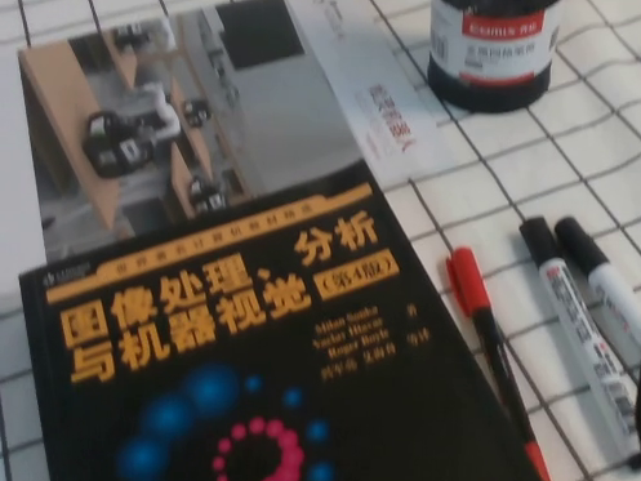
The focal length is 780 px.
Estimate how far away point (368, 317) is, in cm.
37.0
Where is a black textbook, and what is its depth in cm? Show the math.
Position in the image: (265, 348)
Edges: (38, 394), (456, 330)
Size in the image = sqrt((456 - 38)**2 + (394 - 330)**2) = 423 px
Real size ~ 18.9 cm
Distance = focal length * real size / size in the image = 780 * 18.9 / 423 = 34.9 cm
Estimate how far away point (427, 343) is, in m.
0.361
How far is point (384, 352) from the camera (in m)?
0.359
